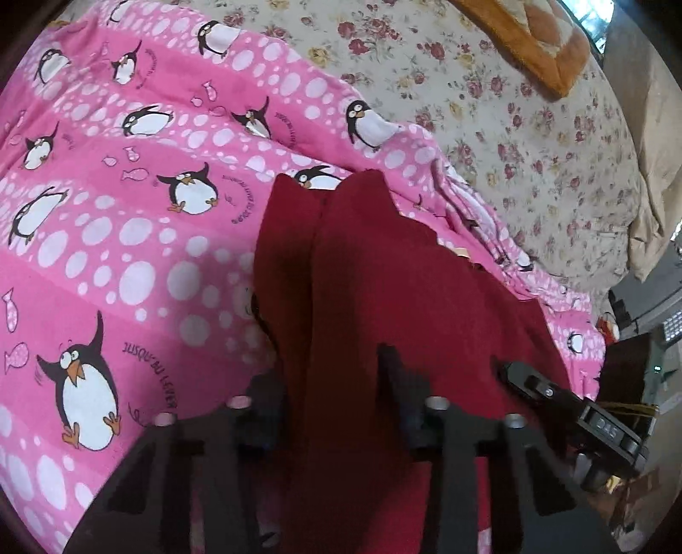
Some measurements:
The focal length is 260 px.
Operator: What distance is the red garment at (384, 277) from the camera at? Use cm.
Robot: About 13.4 cm
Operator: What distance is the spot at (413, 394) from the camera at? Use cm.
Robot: About 8.2 cm
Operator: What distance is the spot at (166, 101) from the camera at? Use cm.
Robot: About 17.1 cm
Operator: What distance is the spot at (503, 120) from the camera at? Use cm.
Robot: About 27.0 cm
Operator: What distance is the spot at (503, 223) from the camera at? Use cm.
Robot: About 29.8 cm
